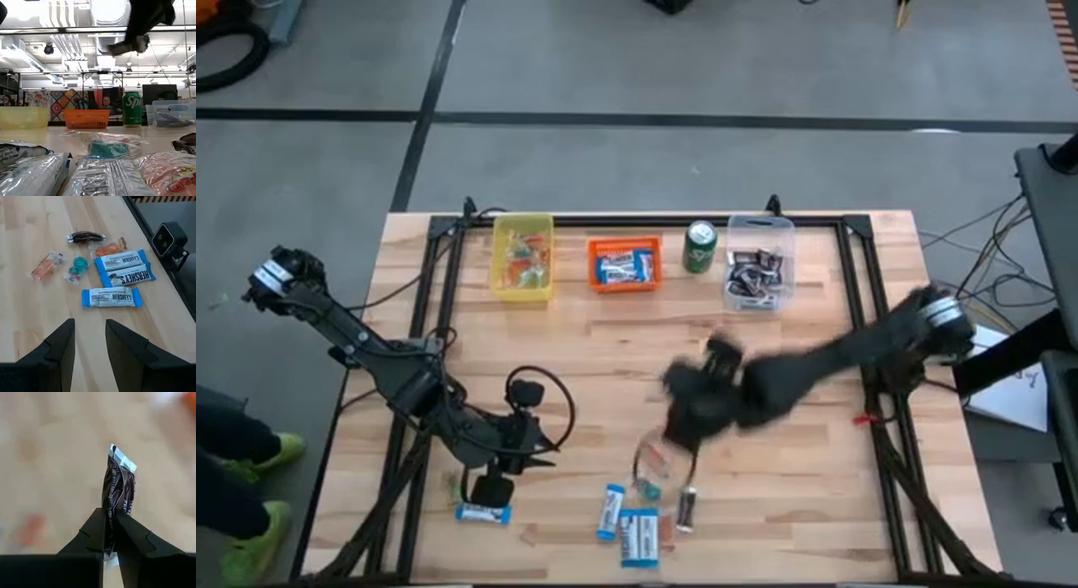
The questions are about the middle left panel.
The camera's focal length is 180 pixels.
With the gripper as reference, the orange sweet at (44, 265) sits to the left.
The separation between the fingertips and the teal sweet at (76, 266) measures 21 centimetres.
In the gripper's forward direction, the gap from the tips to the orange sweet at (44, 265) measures 22 centimetres.
